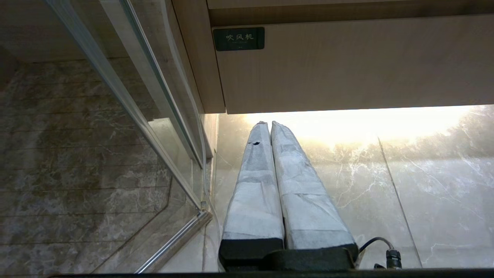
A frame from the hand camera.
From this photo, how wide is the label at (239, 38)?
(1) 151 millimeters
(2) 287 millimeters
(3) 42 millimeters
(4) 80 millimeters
3
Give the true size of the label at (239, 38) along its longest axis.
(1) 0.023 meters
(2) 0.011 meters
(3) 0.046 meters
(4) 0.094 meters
4
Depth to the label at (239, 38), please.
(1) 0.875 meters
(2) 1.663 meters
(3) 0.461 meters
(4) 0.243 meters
3
